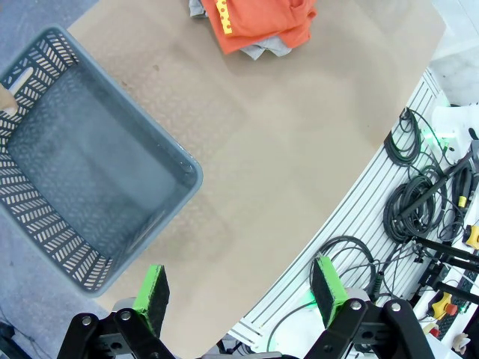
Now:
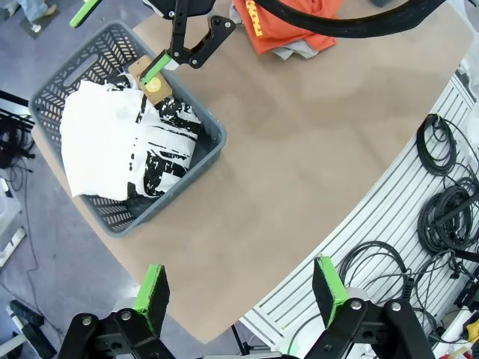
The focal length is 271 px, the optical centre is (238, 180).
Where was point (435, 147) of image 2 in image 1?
[401, 138]
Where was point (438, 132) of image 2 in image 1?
[404, 122]
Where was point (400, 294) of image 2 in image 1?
[368, 282]
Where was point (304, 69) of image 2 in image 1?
[277, 69]
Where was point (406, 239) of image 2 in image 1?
[373, 231]
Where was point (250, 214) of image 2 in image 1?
[224, 237]
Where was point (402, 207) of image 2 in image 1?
[368, 200]
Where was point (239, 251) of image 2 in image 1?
[216, 275]
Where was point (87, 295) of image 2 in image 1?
[51, 299]
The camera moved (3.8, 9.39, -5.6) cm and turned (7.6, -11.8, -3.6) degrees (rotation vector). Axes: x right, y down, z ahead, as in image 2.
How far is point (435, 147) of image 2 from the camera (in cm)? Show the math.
In image 1: (401, 138)
Lens distortion: too large to triangulate
Estimated depth ~ 65.1 cm
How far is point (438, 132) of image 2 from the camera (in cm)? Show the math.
In image 1: (404, 122)
Lens distortion: too large to triangulate
Estimated depth ~ 65.2 cm
